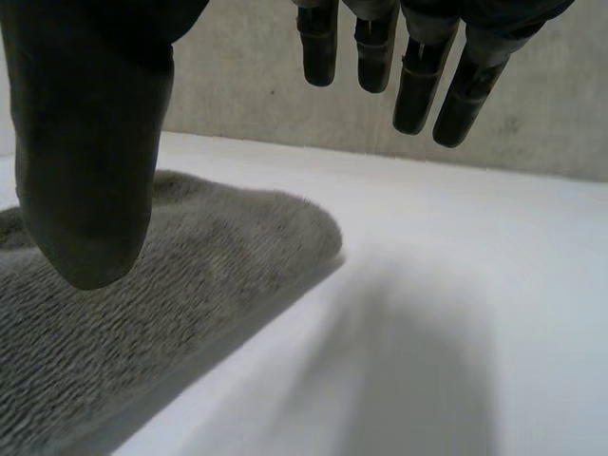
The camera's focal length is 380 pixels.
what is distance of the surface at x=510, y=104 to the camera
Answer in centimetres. 55.5 cm
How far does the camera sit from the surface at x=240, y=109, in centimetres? 77.0 cm
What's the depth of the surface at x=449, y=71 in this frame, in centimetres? 57.6 cm
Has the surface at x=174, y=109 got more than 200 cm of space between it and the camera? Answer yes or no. no
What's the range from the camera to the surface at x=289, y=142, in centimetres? 74.5 cm
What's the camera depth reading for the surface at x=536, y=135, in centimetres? 55.5 cm
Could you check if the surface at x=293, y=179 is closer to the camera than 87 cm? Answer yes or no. yes
